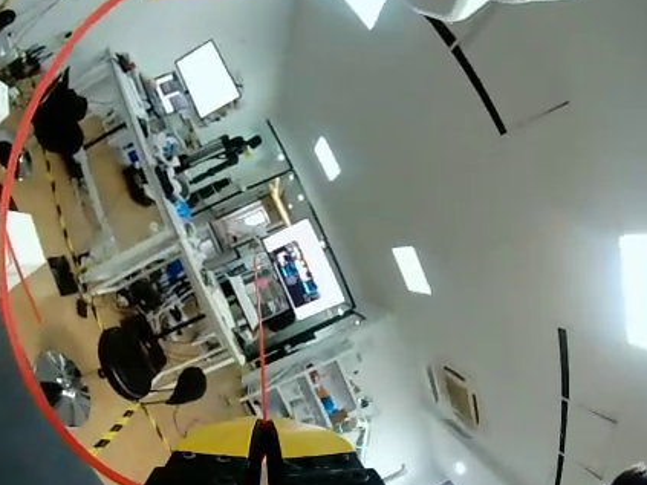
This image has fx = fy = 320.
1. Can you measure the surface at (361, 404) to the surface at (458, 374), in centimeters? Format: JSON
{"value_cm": 168}
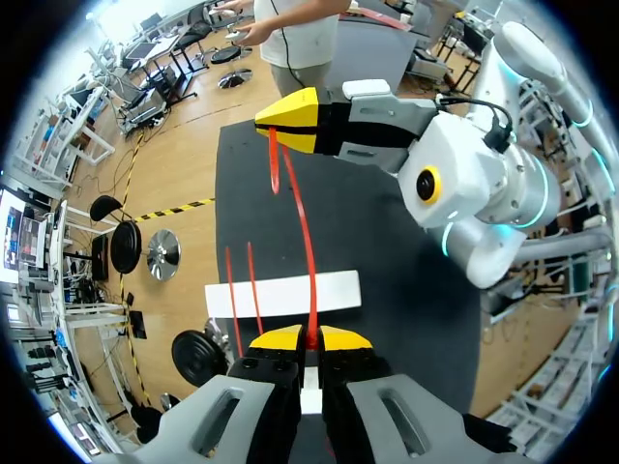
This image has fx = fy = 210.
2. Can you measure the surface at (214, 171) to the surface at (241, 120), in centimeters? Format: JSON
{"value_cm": 51}
